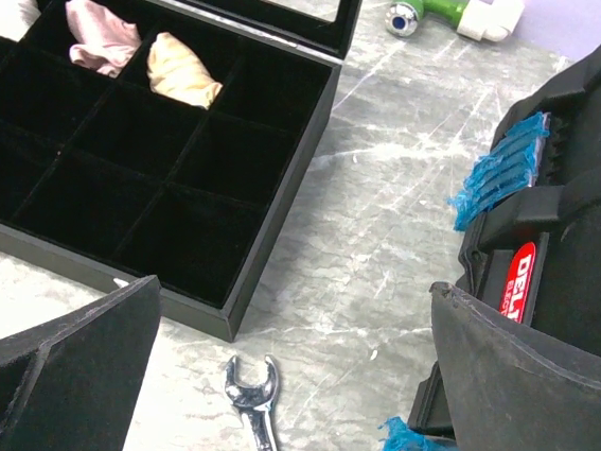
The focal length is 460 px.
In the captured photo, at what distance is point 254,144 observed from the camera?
0.395m

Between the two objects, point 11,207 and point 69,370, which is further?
point 11,207

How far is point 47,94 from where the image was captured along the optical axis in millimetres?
430

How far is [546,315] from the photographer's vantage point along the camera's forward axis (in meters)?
0.226

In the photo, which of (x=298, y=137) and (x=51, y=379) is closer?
(x=51, y=379)

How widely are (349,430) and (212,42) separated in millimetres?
350

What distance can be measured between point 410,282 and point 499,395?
1.025ft

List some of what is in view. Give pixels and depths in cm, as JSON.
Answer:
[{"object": "pink roll", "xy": [102, 36], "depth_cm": 42.0}, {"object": "cream roll", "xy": [9, 4], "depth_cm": 42.5}, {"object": "underwear", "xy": [181, 71], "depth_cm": 42.1}]

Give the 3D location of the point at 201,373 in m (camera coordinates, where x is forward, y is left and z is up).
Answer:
(0.352, 0.076, -0.113)

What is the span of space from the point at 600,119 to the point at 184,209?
29.6 centimetres

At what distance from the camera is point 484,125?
0.484 metres

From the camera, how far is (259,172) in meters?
0.421

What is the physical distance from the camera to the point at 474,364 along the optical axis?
10.8 cm

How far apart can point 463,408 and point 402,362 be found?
10.47 inches

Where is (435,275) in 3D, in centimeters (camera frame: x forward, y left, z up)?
(40.5, -12.0, -4.4)

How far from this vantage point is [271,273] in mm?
392

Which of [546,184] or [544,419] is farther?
[546,184]

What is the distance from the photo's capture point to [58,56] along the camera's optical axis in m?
0.396
